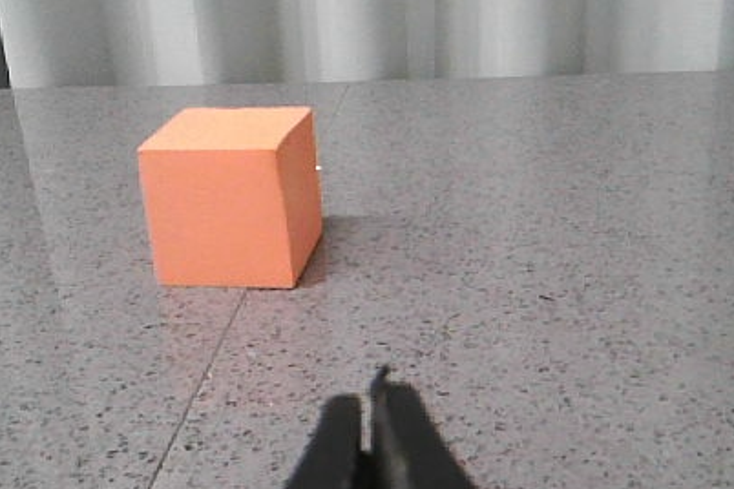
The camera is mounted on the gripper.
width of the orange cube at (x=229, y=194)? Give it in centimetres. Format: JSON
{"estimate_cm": 8.0}
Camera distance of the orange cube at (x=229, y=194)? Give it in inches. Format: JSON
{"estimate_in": 14.4}
